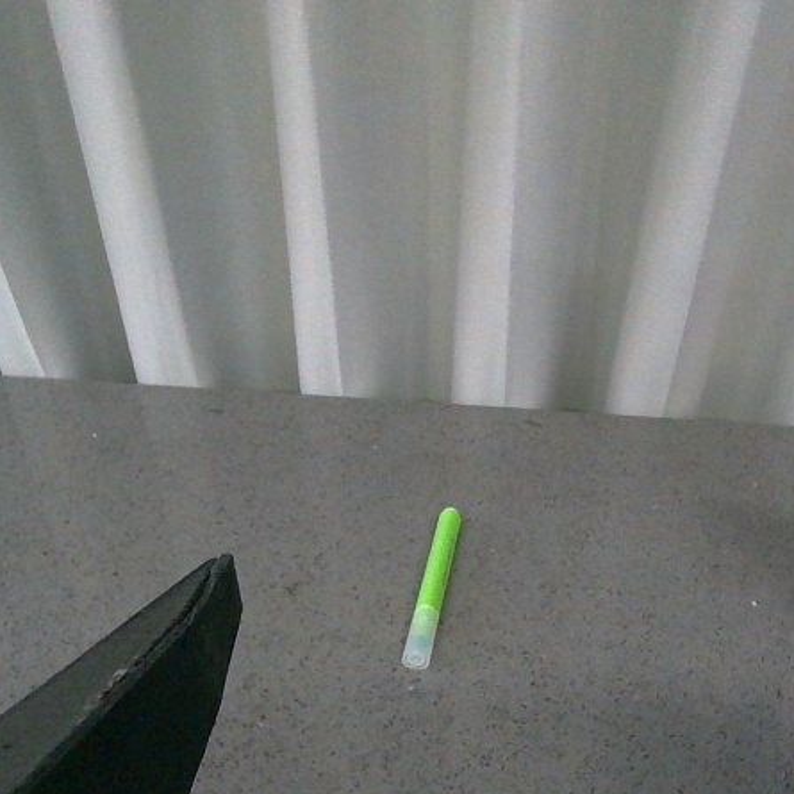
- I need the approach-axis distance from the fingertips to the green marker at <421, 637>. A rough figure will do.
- Approximately 0.22 meters.
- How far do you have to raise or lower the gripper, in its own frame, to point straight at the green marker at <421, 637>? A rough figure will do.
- 0.24 meters down.
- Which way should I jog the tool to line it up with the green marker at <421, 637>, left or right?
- Left!
